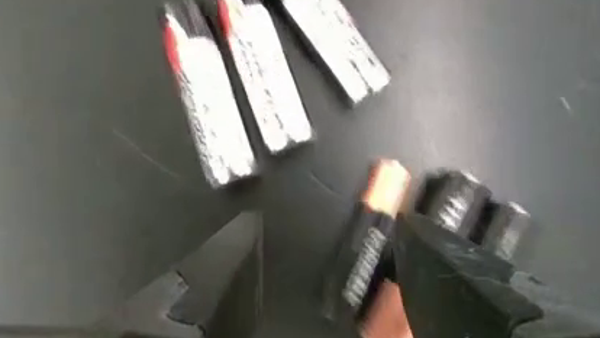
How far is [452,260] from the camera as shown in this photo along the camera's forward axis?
0.079m

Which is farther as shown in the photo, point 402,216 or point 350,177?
point 350,177

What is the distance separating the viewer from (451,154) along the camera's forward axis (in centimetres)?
13.3

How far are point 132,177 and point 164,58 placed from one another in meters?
0.036

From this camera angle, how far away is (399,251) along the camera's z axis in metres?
0.101

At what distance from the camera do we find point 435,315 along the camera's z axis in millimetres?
84

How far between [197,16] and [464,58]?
78 mm

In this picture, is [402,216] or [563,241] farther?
[563,241]

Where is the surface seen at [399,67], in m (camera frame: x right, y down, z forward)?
(0.028, -0.029, 0.135)

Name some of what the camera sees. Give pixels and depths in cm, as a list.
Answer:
- loose batteries [263,61]: 12.7 cm

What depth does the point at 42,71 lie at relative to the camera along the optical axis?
137mm

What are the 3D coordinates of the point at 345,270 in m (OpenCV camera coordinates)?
(0.012, 0.027, 0.129)

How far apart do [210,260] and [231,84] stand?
64 millimetres

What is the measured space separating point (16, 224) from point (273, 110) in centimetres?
8.2

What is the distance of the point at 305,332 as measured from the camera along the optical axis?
0.427 feet

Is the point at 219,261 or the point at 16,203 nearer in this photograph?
the point at 219,261

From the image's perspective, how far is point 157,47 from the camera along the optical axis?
0.450ft

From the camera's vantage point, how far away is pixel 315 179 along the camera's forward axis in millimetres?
133
